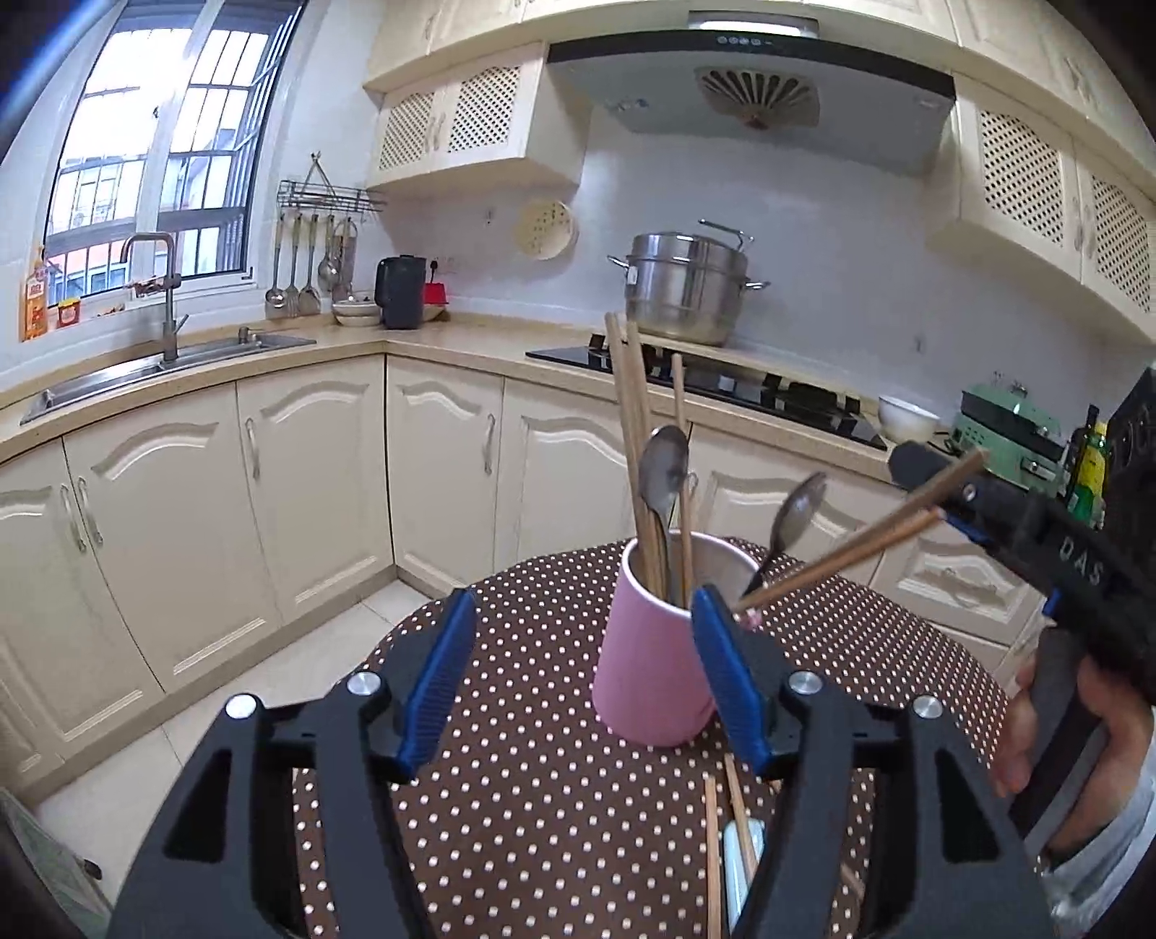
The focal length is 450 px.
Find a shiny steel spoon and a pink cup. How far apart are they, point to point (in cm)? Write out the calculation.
Shiny steel spoon: pixel (664, 464), depth ~ 23.9 cm
Pink cup: pixel (652, 693), depth ~ 21.5 cm
Offset in the image plane ~ 12.1 cm
Depth offset = 23.9 - 21.5 = 2.4 cm
Straight-line distance = sqrt(offset in the image plane**2 + depth offset**2) = sqrt(12.1**2 + 2.4**2) = 12.3 cm
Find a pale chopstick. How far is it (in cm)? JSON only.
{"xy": [712, 797], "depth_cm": 19.4}
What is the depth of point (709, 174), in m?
1.024
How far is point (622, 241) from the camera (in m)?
1.223
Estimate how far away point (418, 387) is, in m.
1.025
